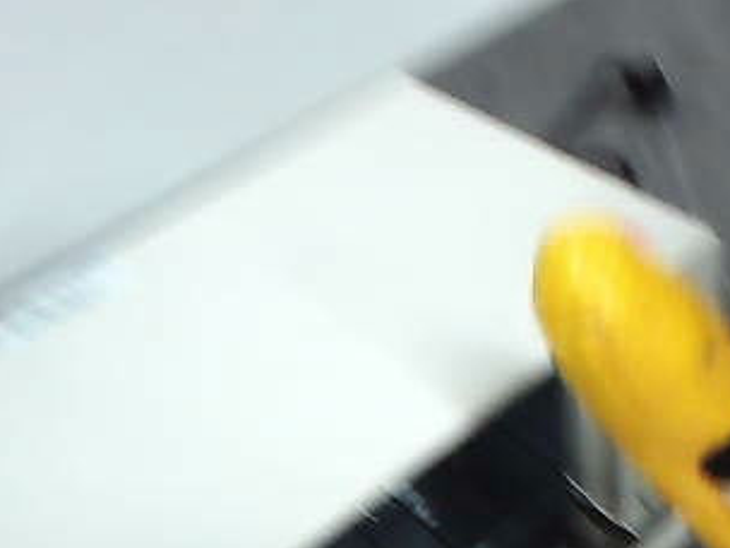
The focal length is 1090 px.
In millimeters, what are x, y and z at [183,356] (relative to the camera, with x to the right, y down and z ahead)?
(-75, 34, 452)

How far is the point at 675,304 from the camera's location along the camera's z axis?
0.947 feet

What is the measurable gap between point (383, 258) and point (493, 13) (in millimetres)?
556

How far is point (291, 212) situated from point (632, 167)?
403 millimetres

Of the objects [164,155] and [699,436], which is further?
[164,155]

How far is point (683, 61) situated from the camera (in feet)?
3.119

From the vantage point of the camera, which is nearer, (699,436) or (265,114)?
(699,436)

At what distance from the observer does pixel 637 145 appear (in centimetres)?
86.3

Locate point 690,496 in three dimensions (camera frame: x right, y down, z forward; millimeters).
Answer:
(90, 61, 296)

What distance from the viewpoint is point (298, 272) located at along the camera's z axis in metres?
0.483

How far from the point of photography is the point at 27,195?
2.621 ft

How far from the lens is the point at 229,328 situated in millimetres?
463

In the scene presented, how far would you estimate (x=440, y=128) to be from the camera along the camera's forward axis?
1.811 feet

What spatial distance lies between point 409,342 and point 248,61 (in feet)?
1.544

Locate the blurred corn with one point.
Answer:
(675, 392)

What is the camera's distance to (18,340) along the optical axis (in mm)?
479

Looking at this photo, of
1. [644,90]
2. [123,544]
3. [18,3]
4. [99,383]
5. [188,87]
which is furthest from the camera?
[644,90]

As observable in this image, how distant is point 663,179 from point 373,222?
1.292ft
